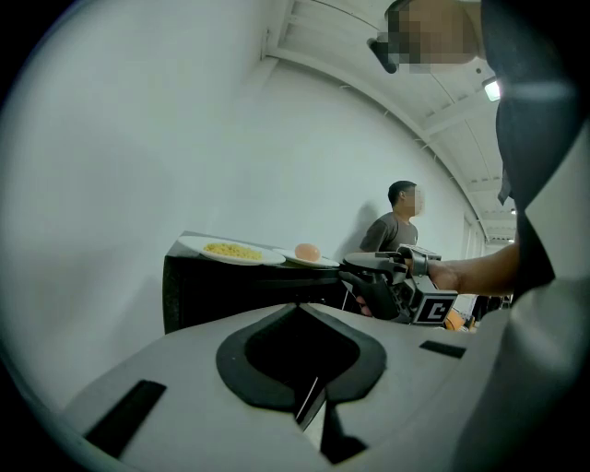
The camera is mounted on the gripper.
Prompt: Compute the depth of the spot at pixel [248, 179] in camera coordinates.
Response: 32.9 in.

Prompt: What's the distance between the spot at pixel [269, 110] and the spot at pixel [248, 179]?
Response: 23.6 in.

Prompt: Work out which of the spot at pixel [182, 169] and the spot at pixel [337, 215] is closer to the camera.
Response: The spot at pixel [182, 169].

